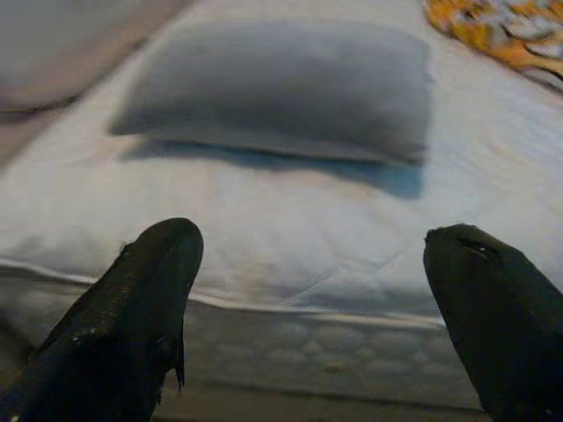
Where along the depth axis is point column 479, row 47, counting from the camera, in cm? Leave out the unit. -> 68.8
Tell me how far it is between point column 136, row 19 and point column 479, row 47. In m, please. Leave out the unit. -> 0.759
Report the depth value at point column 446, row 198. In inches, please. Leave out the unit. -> 16.8
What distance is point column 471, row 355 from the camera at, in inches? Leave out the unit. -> 3.1
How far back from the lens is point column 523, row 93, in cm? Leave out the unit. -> 57.7
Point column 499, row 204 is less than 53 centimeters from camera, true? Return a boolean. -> True
